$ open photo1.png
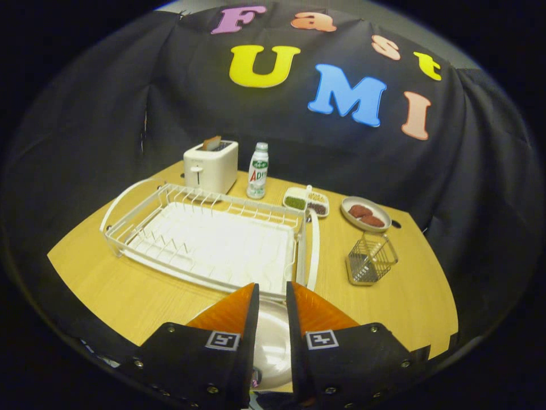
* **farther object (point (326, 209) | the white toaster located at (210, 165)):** Point (326, 209)
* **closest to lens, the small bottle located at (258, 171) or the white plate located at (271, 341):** The white plate
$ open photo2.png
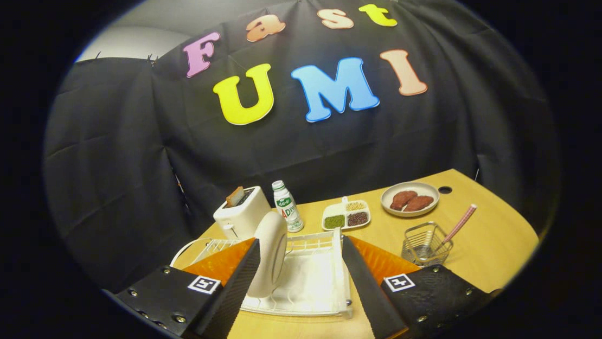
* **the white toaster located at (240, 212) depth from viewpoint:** 461mm
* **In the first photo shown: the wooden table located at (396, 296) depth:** 310mm
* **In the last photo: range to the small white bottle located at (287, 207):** 521mm
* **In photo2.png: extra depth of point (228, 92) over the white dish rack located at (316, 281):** 487mm
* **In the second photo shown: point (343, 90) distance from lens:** 728mm
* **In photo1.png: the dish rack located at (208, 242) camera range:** 409mm
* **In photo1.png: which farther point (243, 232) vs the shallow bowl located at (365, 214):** The shallow bowl located at (365, 214)
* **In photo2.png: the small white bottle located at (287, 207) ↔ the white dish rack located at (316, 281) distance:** 262mm
